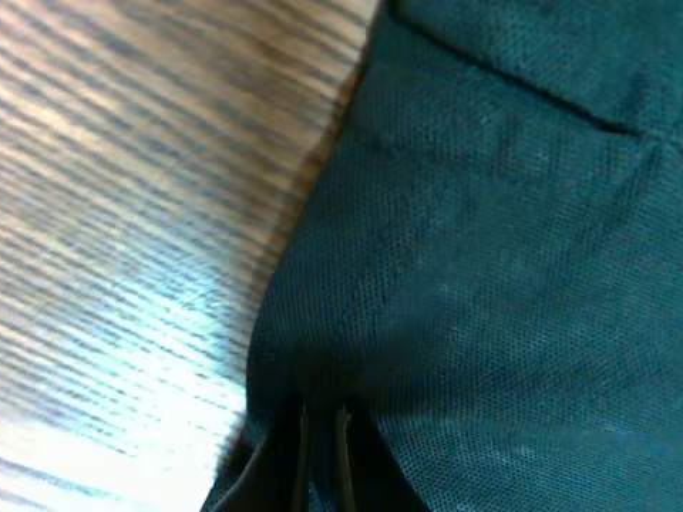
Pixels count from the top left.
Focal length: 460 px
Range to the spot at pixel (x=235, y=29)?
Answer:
7.4 centimeters.
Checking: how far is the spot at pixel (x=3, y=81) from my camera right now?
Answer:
It's about 7.6 centimeters away.
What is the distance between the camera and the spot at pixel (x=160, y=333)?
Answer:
Maybe 9.3 centimeters.
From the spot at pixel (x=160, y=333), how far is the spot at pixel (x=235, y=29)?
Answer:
Roughly 5.9 centimeters.
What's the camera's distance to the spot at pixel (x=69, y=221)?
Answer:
8.5 centimeters, roughly.
